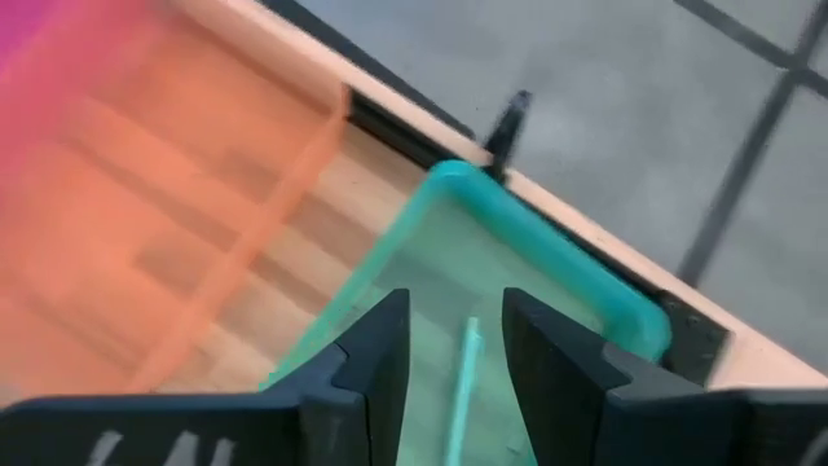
how far is the teal stick at (462, 376) in front of gripper along the direction its pointing
Report lengths in cm. No need to be exact. Just the number.
Answer:
16
Across and up/down, how far is the teal stick at (462, 376) from where the TCP is pointing, in cm? No need to be exact. Just the number. Use signs: + is left and down.
Answer:
(-2, 15)
